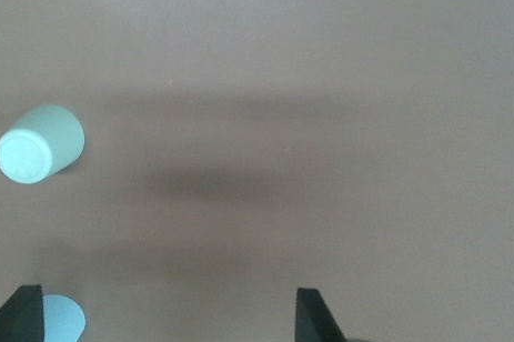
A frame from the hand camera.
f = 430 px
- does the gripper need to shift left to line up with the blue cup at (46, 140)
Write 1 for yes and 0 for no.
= 1
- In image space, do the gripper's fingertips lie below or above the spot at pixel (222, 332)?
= above
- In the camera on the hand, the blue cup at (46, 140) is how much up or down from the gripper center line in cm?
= up 3.1
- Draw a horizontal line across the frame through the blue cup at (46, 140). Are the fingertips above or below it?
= below
